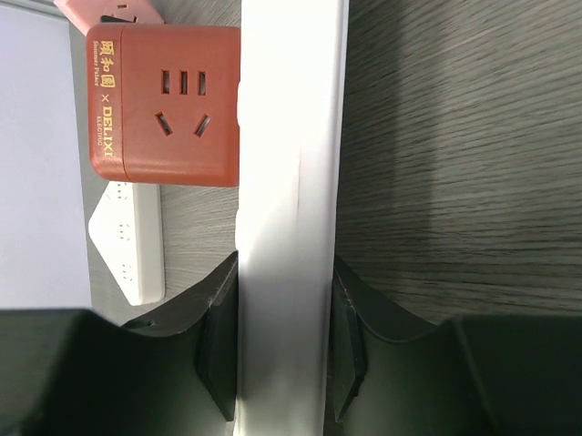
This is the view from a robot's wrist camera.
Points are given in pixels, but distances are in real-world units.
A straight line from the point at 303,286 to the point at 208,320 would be 3.7 cm long.
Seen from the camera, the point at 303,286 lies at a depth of 10.7 cm.
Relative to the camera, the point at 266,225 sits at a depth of 10.6 cm.
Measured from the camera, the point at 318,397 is 11.1 cm away.
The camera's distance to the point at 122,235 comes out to 36.5 cm.
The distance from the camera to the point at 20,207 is 71.4 cm.
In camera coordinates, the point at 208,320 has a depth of 7.8 cm.
